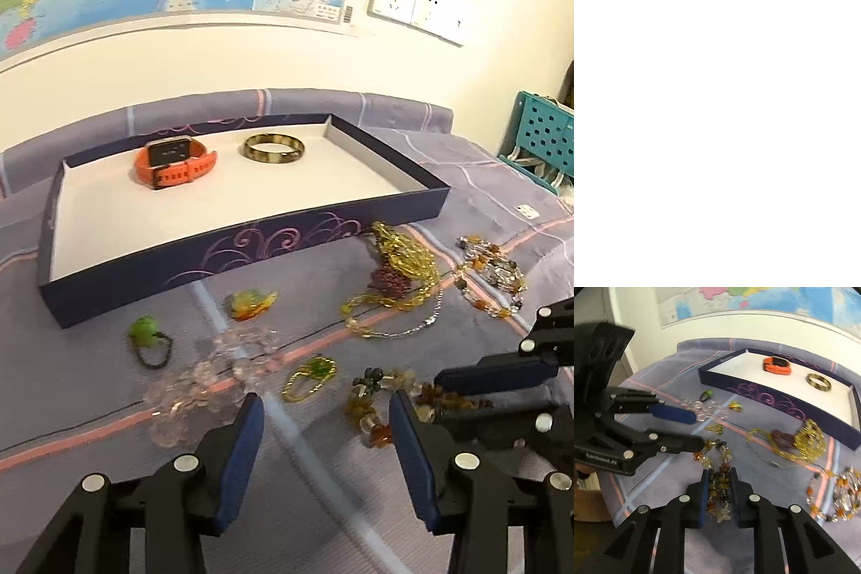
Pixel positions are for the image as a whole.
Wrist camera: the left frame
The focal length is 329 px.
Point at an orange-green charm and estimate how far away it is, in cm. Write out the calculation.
Position in the image: (251, 303)
Edges: (229, 309), (276, 297)
Size in pixels = √((276 − 229)² + (309 − 297)²) = 49 px
Physical size ≈ 2.6 cm
Distance = focal length × physical size ÷ size in pixels = 329 × 2.6 ÷ 49 = 17.5 cm
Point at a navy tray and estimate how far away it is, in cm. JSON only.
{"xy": [242, 250], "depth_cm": 17.9}
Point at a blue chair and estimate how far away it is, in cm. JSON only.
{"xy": [557, 138], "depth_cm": 61.5}
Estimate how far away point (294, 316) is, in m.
0.171
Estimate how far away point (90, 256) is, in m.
0.170
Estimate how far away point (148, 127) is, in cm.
28.4
